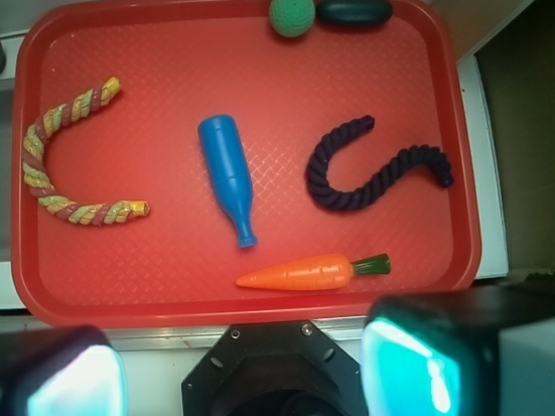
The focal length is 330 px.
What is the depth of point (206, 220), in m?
0.298
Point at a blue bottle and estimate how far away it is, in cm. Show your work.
Location: (226, 179)
Edges: (214, 116), (248, 246)
Apparent span = √((248 - 214)² + (246 - 116)²) = 134 px
Actual span ≈ 11.4 cm
Depth = focal length × actual span / apparent span = 330 × 11.4 / 134 = 28.1 cm
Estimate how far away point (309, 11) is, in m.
0.286
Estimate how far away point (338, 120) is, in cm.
30.7
